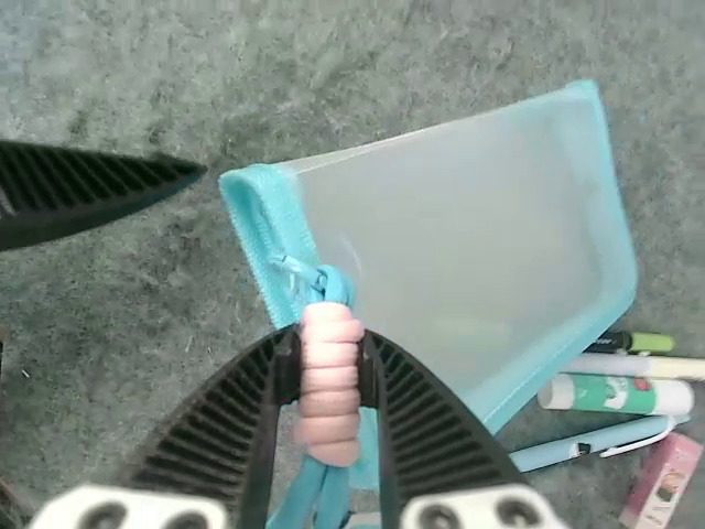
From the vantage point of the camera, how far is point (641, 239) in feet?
0.97

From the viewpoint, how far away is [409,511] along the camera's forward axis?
77 mm

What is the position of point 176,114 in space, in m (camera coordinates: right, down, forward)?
(-0.101, -0.082, 0.270)

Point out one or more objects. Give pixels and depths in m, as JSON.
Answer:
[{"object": "blue pen", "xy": [573, 446], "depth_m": 0.282}, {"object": "glue stick", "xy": [611, 392], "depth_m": 0.278}, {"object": "green marker", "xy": [644, 343], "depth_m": 0.291}, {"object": "pink block", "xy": [661, 479], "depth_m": 0.280}, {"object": "white pen", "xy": [639, 367], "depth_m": 0.286}, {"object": "ribbed pink tag", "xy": [328, 398], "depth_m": 0.127}]

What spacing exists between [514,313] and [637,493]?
0.424 ft

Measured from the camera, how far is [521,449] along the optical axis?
0.930 feet

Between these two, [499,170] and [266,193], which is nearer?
[266,193]

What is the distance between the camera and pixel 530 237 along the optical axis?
28.2 cm

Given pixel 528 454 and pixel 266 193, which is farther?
pixel 528 454

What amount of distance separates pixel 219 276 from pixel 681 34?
1.025 feet

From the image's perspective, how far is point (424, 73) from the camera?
286 millimetres

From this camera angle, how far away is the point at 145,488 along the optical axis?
0.08 m

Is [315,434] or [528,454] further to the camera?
[528,454]

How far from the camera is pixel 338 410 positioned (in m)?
0.13

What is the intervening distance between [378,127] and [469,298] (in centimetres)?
10.9

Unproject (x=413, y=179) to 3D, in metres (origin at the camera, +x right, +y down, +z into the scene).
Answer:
(0.026, -0.043, 0.251)

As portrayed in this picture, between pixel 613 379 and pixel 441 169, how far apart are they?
15.5 cm

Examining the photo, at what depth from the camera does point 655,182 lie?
298 millimetres
